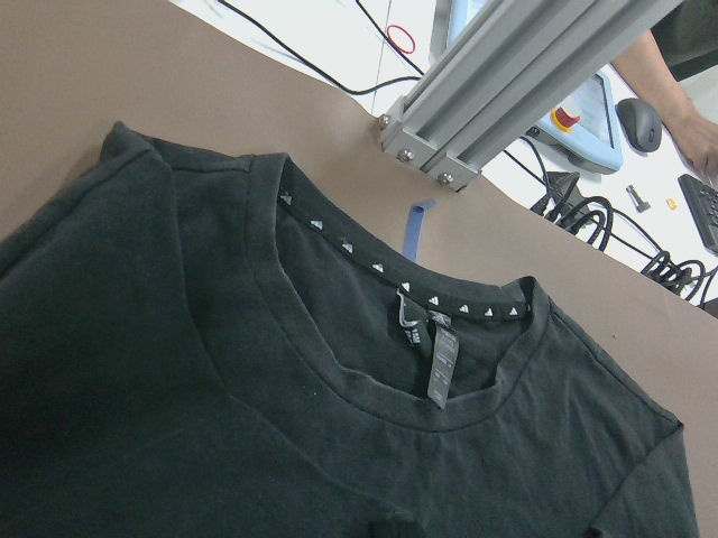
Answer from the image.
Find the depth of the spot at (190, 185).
It's roughly 244 mm from the lens.
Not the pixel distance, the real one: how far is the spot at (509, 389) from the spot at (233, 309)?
~165 mm
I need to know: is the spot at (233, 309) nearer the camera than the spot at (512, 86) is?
Yes
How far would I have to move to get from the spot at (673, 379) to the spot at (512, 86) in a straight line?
I'd say 272 mm.
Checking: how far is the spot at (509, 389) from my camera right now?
I'd say 298 mm.
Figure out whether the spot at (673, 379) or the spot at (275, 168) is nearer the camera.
Going with the spot at (275, 168).
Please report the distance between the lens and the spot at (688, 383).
Roughly 409 mm.
